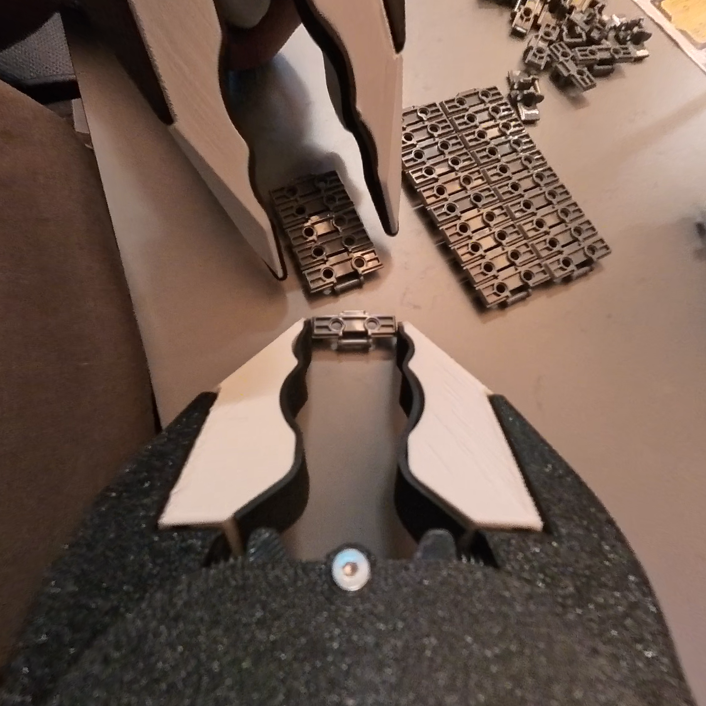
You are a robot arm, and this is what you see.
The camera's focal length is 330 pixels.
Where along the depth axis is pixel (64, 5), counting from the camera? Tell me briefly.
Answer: Relative to the camera, pixel (64, 5) sits at a depth of 19.3 cm.
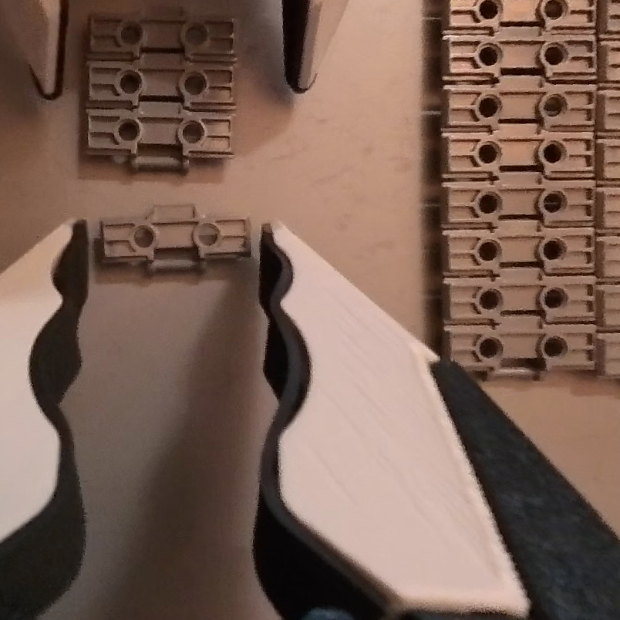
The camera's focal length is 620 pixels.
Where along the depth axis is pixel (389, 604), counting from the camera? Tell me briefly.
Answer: Relative to the camera, pixel (389, 604) sits at a depth of 6.7 cm.
